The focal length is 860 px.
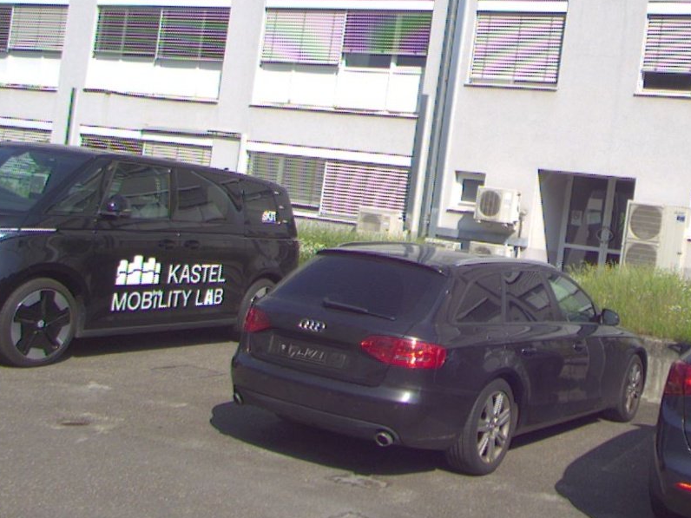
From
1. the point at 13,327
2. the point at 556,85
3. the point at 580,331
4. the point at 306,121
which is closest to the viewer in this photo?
the point at 580,331

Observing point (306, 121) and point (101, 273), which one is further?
point (306, 121)

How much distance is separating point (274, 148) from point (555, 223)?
637 cm

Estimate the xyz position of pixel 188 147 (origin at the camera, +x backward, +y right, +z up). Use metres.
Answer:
(-20.65, -3.48, 2.47)

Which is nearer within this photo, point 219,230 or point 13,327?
point 13,327

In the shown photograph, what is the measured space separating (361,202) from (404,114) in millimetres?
1957

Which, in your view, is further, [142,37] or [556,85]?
[142,37]

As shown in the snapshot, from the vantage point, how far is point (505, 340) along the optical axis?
5.78m

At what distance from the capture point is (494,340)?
562 centimetres

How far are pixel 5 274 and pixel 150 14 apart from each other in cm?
1529

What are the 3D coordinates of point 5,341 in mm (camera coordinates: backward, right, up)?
(-7528, -2665, -631)

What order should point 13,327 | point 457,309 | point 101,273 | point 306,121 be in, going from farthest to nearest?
1. point 306,121
2. point 101,273
3. point 13,327
4. point 457,309

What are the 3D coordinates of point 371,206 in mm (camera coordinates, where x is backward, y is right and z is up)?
(-17828, 577, 1044)

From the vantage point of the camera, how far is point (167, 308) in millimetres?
9035

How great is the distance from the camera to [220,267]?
954cm

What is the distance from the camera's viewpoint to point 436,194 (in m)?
16.8

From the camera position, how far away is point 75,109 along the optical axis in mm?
22606

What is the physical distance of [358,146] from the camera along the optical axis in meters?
17.9

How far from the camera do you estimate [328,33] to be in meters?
18.6

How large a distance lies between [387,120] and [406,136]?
597mm

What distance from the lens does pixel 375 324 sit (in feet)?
17.3

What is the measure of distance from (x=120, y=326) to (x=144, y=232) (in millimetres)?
860

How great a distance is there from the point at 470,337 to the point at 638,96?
35.2 feet
